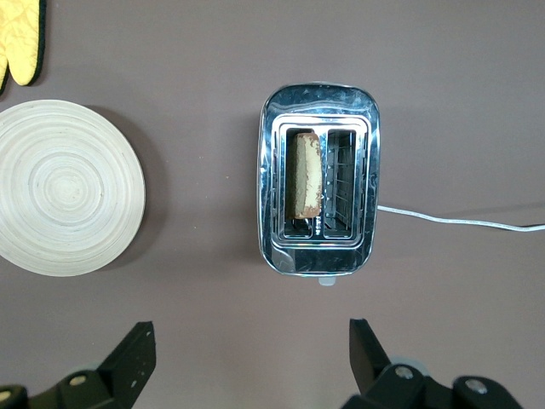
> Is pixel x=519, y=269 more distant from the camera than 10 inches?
yes
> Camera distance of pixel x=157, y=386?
25.6 inches
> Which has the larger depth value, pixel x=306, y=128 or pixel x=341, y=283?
pixel x=341, y=283
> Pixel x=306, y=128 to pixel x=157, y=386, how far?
23.0 inches
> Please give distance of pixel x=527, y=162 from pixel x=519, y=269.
8.0 inches
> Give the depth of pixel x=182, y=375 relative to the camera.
25.5 inches
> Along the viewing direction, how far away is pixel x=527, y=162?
23.4 inches
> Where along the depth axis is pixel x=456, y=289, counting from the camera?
24.7 inches
